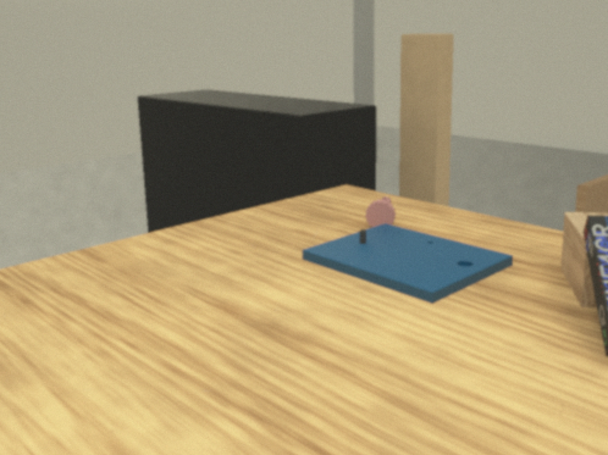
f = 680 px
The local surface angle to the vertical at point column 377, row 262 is 90°.
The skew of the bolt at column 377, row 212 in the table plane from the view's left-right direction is 77°.
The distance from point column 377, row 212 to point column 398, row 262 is 5 inches.
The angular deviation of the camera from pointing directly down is 73°.
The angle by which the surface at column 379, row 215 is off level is 90°.
